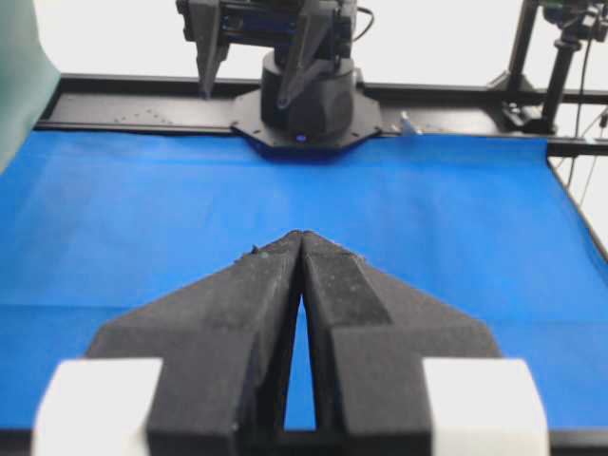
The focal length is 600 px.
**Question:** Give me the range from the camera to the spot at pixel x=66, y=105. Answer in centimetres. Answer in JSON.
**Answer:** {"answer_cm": 79.7}

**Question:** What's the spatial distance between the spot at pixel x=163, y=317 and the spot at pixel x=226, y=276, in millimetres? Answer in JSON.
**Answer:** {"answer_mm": 21}

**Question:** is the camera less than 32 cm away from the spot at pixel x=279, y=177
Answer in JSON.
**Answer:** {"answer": false}

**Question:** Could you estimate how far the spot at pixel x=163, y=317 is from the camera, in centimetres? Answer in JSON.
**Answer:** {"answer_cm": 6.8}

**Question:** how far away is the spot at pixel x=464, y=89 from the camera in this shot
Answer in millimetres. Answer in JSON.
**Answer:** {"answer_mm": 867}

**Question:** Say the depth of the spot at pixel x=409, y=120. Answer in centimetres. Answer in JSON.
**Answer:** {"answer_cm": 80.0}

